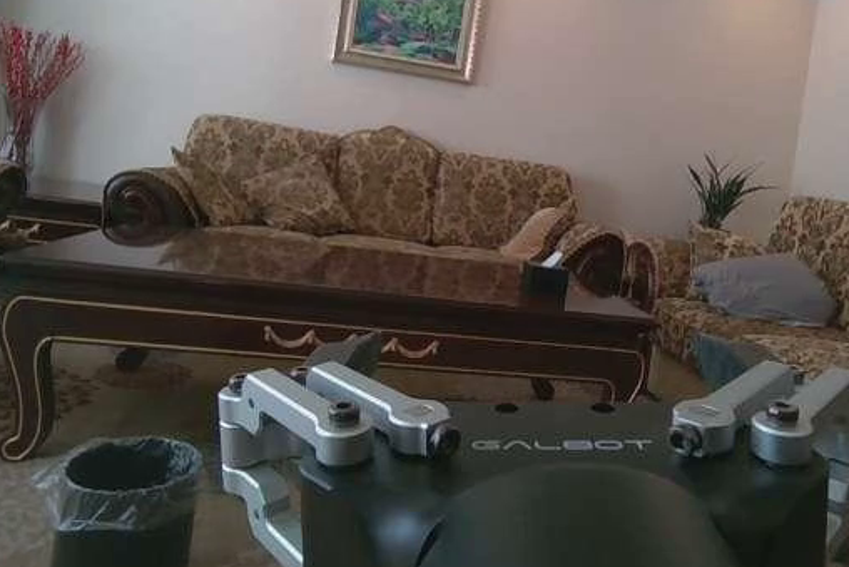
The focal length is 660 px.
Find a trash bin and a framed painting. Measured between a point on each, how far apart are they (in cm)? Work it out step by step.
Trash bin: at (121, 510), depth ~ 106.2 cm
Framed painting: at (408, 17), depth ~ 376.2 cm
Gap across the image ~ 153.8 cm
Depth gap = 376.2 - 106.2 = 270.0 cm
Total distance = sqrt(gap across the image**2 + depth gap**2) = sqrt(153.8**2 + 270.0**2) = 310.7 cm
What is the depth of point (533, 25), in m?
3.918
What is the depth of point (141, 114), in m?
3.518
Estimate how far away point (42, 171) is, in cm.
343.6
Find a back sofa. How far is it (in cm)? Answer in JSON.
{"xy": [356, 193], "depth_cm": 344.5}
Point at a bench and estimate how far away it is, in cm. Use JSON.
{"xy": [316, 291], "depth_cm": 168.8}
